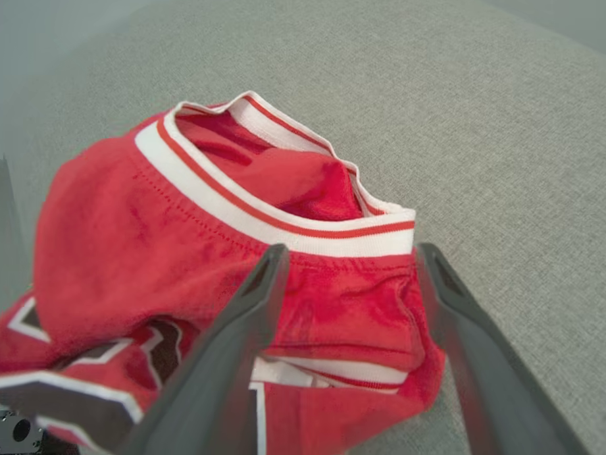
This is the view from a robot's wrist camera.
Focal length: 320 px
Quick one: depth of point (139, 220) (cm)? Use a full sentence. In camera coordinates, point (139, 220) has a depth of 12 centimeters.
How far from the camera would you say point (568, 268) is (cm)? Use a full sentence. The camera sees point (568, 268) at a depth of 14 centimeters.
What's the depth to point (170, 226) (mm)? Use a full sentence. From the lens, point (170, 226) is about 122 millimeters away.
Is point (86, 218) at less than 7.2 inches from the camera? Yes.
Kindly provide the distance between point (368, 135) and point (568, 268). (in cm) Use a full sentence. Point (368, 135) and point (568, 268) sit about 14 centimeters from each other.
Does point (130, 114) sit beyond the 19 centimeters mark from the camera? Yes.
